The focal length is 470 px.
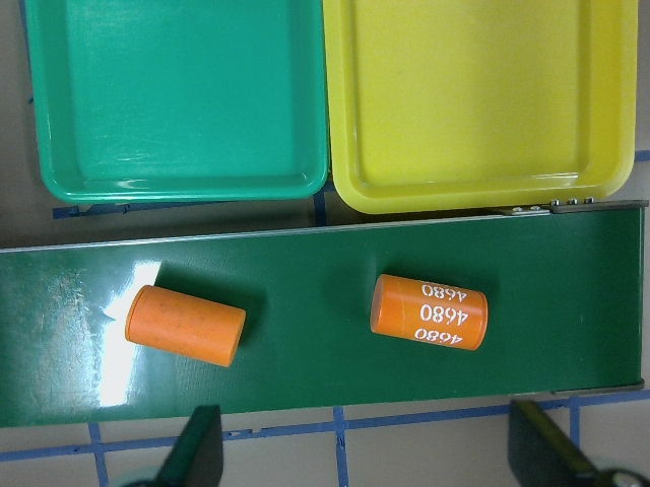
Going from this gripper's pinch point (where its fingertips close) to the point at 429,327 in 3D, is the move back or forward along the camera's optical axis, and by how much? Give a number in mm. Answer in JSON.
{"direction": "forward", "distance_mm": 205}

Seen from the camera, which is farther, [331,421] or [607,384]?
[331,421]

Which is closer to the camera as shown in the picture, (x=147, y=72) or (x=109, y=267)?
(x=109, y=267)

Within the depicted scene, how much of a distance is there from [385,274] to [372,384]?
95 mm

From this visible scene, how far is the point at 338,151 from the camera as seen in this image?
16.11 inches

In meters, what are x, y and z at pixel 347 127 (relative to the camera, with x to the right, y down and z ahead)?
(0.018, -0.101, 0.410)

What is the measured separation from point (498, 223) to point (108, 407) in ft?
1.174

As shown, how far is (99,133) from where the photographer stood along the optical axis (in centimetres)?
42.9

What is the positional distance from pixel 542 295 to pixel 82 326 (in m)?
0.379

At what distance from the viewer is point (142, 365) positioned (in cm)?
39.5

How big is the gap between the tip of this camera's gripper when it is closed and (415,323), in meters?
0.212

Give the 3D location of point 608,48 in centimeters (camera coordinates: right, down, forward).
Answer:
(24.5, -17.0, 40.9)

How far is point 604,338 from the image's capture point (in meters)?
0.391

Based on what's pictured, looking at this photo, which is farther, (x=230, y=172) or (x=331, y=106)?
(x=230, y=172)

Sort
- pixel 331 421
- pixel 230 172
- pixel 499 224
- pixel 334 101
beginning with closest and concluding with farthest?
pixel 499 224
pixel 334 101
pixel 230 172
pixel 331 421

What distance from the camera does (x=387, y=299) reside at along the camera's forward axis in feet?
1.192

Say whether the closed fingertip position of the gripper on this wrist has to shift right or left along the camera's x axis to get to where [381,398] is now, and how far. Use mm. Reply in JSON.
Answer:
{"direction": "right", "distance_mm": 34}

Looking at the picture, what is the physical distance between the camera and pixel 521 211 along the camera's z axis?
380 millimetres

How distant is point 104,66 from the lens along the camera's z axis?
16.60 inches

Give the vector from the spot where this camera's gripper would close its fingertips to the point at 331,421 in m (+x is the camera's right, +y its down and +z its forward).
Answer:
(-0.007, 0.121, 0.312)

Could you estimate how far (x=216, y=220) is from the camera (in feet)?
1.459

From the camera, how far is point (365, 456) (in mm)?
479

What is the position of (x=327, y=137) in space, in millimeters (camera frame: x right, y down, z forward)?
(0, -93, 413)

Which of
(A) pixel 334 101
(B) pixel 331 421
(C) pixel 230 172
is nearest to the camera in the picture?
(A) pixel 334 101

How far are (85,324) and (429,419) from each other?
0.332m

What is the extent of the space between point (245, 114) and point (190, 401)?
256 mm

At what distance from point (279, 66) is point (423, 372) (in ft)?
0.968
